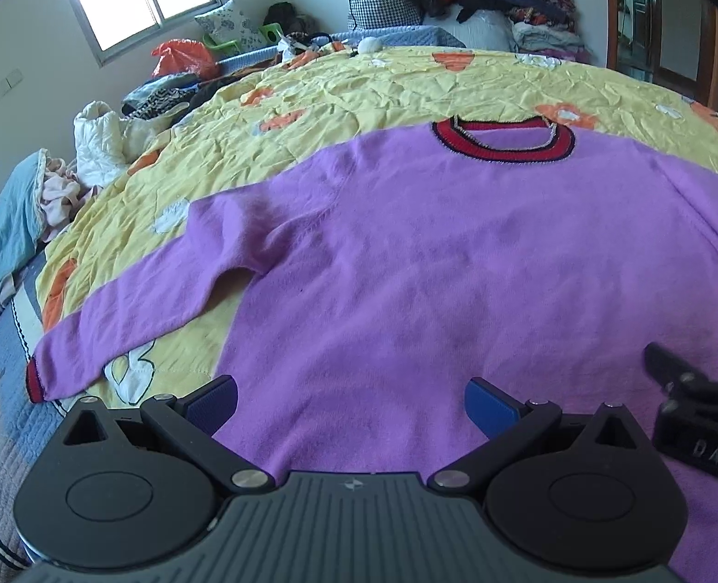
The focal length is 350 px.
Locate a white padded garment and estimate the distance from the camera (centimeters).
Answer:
[98,137], 56.5 centimeters

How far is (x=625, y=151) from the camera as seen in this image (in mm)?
287

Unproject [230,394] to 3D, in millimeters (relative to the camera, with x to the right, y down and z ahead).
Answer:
(-51, 41, 126)

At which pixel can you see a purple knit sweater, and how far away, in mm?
(449, 265), 244 mm

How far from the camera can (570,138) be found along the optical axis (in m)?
0.311

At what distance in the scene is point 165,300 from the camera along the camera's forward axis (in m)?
0.295

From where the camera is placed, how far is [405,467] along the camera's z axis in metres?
0.167

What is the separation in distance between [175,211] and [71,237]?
0.275 meters

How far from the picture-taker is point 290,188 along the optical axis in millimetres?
353

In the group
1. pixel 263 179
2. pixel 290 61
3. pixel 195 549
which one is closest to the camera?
pixel 195 549

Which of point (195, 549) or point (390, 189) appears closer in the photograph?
point (195, 549)

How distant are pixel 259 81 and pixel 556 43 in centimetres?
172.1

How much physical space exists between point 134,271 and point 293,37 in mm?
1070

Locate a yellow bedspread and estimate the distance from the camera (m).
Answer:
(403, 91), 0.490 m

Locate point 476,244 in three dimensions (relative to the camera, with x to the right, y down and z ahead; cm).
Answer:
(9.0, -3.7, 25.3)

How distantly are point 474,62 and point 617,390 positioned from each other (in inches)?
25.82

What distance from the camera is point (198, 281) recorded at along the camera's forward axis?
0.299m

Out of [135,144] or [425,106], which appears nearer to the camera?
[425,106]

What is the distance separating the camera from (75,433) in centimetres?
6.3

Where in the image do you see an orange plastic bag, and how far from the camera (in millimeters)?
[184,58], 1155 millimeters

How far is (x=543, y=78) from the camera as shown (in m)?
0.462

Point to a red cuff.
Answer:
(34, 382)
